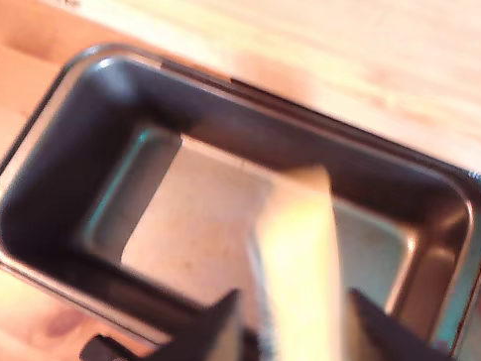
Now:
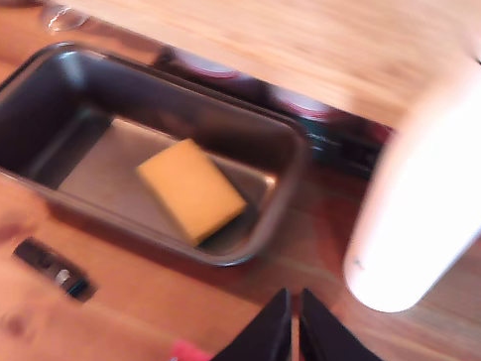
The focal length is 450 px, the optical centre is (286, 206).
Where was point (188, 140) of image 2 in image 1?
[288, 179]
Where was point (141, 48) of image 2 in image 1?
hidden
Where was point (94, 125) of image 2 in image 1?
[159, 148]
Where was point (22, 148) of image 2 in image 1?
[68, 202]
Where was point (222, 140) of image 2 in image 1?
[336, 178]
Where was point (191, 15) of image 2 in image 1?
[298, 25]
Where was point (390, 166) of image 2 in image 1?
out of view
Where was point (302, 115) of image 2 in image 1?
hidden
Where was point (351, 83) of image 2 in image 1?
out of view
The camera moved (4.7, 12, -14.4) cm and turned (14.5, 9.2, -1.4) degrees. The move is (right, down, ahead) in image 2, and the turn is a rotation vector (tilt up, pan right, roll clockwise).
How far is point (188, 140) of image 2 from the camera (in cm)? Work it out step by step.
Same point in image 1: (288, 179)
Lens distortion: small
Without the rotation = (288, 179) rotated by (-14.5, -9.2, 1.4) degrees = (213, 294)
Parallax in y = 294 - 140 = 154 px
Pixels from centre = 294 - 206 = 88 px
Depth = (focal length × move down - pixels from centre × move ahead) / parallax = (450 × 12 - 88 × (-14.4)) / 154 = (5400 - (-1267.2)) / 154 = 6667.2 / 154 = 43.3 cm
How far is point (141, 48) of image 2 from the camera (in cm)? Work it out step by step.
Same point in image 1: hidden, so can't triangulate
Depth by eye ≈ 52.8 cm
